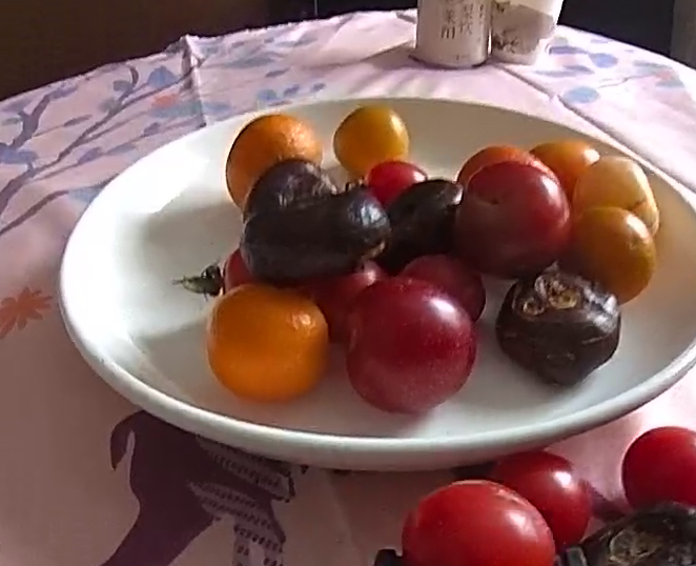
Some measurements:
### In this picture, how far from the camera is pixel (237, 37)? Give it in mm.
670 mm or so.

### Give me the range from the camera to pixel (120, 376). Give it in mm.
The camera is 171 mm from pixel (120, 376).

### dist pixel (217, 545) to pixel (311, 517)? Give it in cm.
Roughly 2.8 cm.

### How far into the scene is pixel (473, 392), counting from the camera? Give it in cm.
It's roughly 19.8 cm from the lens.

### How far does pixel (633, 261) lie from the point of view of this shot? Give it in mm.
Roughly 218 mm.

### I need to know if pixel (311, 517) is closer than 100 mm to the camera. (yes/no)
No

